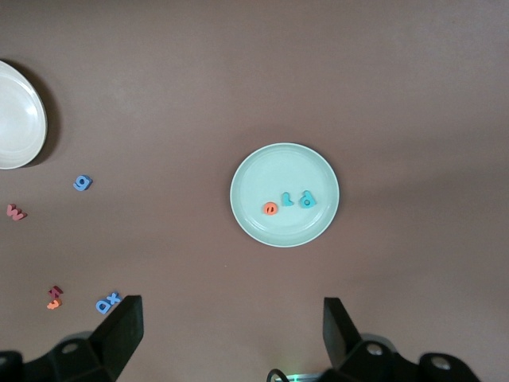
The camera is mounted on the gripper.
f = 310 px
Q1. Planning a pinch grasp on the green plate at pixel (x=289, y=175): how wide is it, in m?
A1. I'd put it at 0.201 meters.

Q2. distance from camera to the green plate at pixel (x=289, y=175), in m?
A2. 0.572 meters from the camera.

